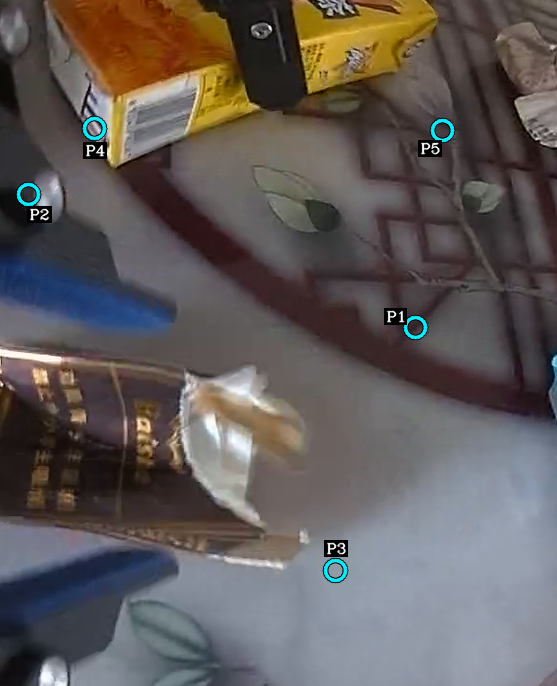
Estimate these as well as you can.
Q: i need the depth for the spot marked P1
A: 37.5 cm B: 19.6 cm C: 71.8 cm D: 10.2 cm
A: B
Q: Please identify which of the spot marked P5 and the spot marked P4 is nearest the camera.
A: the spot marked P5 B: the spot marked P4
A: B
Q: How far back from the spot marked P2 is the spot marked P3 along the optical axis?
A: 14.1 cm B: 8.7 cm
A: B
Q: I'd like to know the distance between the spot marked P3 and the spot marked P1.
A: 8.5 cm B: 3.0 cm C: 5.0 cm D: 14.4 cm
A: A
